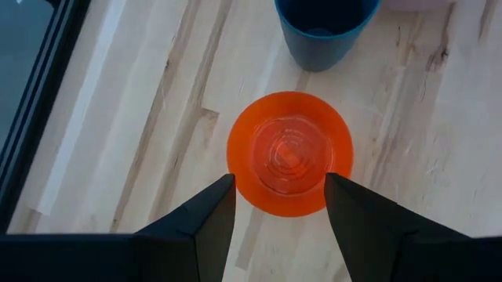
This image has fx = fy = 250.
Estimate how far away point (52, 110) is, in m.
0.340
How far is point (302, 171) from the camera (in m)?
0.277
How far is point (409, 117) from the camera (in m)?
0.266
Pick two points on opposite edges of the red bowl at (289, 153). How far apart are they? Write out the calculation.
Physical span ~ 12.0 cm
Edge pixels: (248, 201), (328, 104)
Span in pixels = sqrt((328 - 248)**2 + (201 - 104)**2) = 126 px
